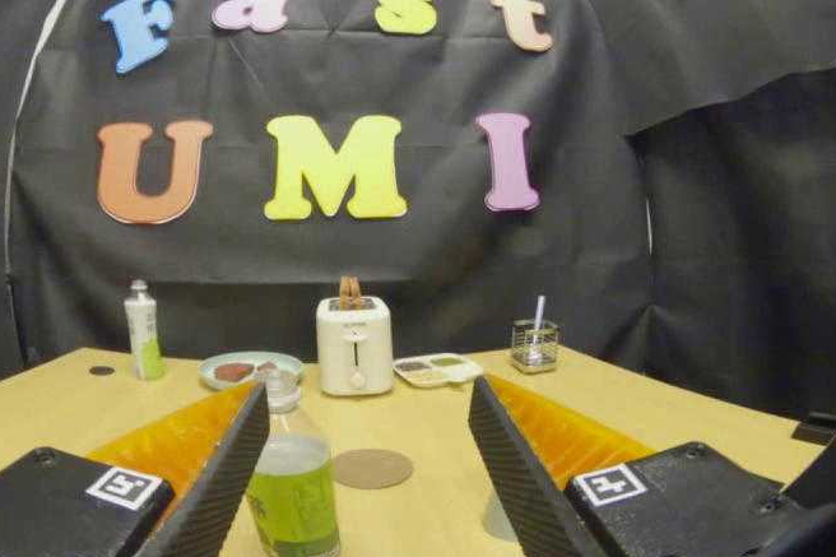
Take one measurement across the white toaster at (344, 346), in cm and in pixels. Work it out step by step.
Actual size: about 11.6 cm
Opposite edges: (318, 348), (391, 343)
Size in pixels = sqrt((391 - 318)^2 + (348 - 343)^2) = 73 px
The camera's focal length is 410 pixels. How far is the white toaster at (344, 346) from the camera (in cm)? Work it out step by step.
Distance from the camera = focal length * actual size / size in pixels = 410 * 11.6 / 73 = 65.2 cm
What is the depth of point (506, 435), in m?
0.101
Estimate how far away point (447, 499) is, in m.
0.296
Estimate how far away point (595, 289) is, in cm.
98.2
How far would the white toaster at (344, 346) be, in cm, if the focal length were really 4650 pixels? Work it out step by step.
Distance from the camera = focal length * actual size / size in pixels = 4650 * 11.6 / 73 = 738.9 cm
